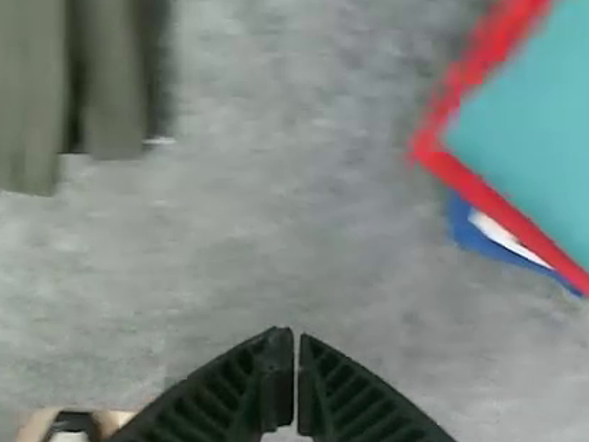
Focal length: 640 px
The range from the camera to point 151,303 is 23.6 centimetres.
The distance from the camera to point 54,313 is 23.8 centimetres.
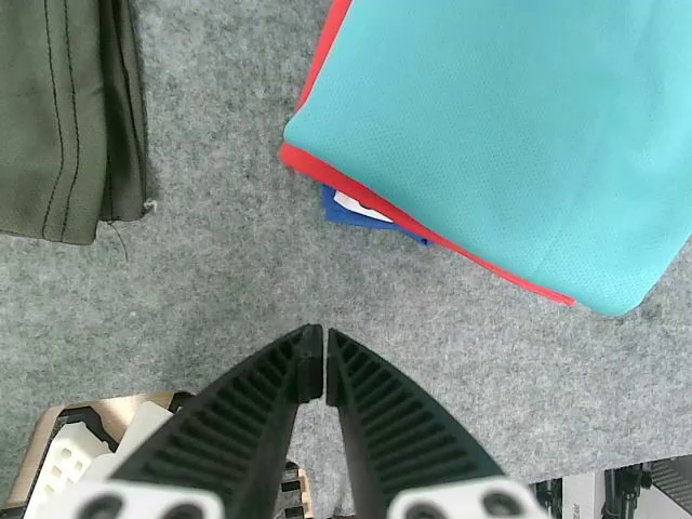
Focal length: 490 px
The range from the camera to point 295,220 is 24.0 centimetres.
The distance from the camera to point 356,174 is 17.6 centimetres.
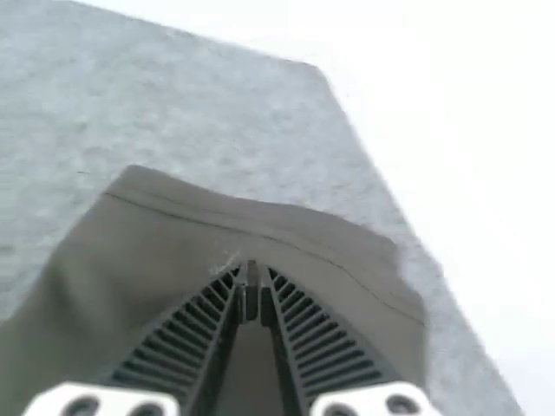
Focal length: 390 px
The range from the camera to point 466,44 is 37.0 centimetres.
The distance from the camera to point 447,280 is 37.7 centimetres.
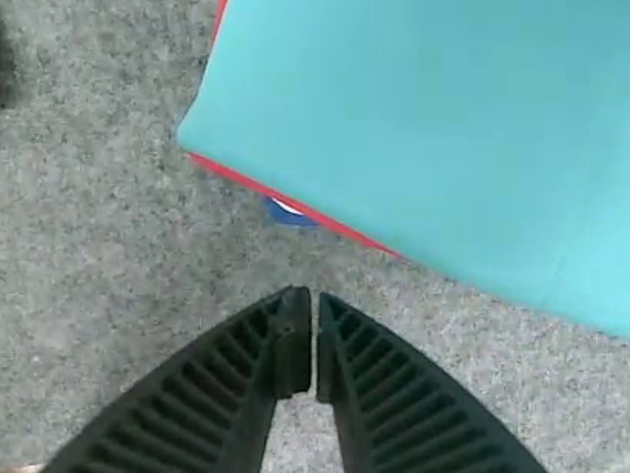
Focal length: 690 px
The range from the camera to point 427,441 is 9.5 centimetres.
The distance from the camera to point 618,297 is 17.0 centimetres.
